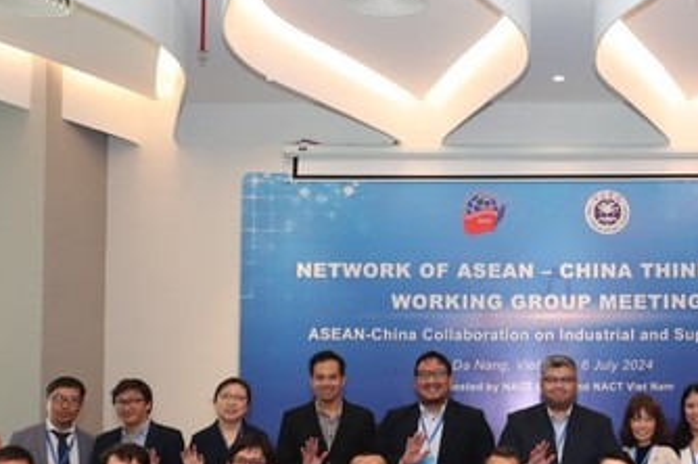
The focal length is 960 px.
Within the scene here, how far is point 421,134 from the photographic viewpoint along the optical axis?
6414mm

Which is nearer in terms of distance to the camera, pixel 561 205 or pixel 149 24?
pixel 149 24

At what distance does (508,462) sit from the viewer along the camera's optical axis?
378 centimetres

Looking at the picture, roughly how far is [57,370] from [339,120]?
2467 mm

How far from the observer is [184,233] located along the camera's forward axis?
701cm

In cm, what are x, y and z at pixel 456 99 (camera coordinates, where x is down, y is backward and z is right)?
(-80, -595, 67)

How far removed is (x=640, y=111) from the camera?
528 centimetres

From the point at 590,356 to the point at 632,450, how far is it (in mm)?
1487

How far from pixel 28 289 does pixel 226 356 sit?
4.18ft

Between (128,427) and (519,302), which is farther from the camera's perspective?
(519,302)

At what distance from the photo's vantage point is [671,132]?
596 cm

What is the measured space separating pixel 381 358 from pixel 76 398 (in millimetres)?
2087

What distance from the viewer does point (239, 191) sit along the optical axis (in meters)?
7.00

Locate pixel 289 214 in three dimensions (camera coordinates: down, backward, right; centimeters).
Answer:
(-10, -669, -37)

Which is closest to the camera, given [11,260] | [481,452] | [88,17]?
[481,452]

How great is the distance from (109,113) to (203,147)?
0.62 meters

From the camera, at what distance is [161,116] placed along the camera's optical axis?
714cm

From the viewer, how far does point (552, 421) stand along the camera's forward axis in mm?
4455

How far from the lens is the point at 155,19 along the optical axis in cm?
499

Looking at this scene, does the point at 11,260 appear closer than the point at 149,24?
No

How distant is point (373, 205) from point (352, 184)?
201mm

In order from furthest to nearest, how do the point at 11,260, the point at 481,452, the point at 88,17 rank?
the point at 11,260
the point at 88,17
the point at 481,452

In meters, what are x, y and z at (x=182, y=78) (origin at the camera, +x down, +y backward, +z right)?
(-0.83, -5.78, -0.89)
